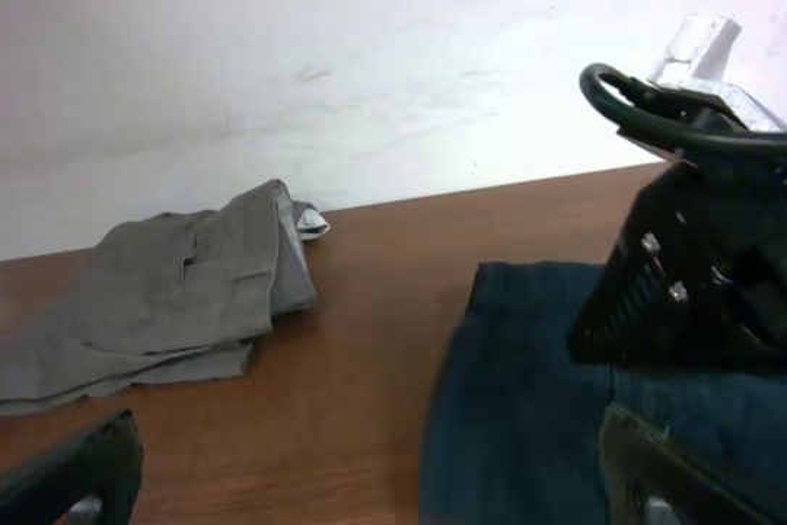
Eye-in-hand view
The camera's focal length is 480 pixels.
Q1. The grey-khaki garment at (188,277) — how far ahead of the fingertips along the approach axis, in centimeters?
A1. 32cm

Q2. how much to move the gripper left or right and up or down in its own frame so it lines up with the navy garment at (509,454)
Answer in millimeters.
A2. right by 78mm; down by 143mm

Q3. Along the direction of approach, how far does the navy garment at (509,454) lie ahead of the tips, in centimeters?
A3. 12cm

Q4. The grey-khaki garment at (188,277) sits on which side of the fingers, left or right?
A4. left

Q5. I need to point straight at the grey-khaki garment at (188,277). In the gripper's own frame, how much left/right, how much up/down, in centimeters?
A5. left by 17cm; down by 13cm

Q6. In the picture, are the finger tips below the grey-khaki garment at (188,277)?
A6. yes

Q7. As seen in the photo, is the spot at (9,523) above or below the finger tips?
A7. below

